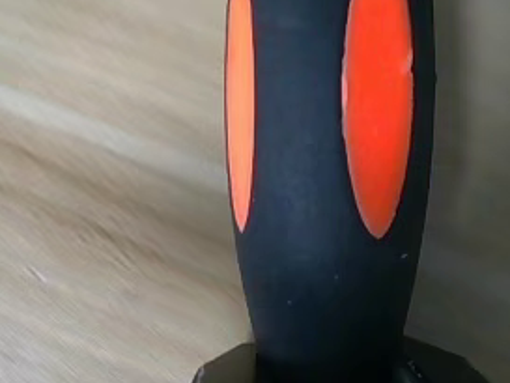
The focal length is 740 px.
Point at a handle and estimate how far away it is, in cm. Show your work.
Pixel: (329, 60)
Endpoints: (226, 105), (432, 105)
Apparent size = 432 - 226 = 206 px
Physical size ≈ 2.4 cm
Depth = focal length × physical size / apparent size = 740 × 2.4 / 206 = 8.6 cm
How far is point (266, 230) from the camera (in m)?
0.084
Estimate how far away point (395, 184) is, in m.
0.081
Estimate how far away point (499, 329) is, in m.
0.108
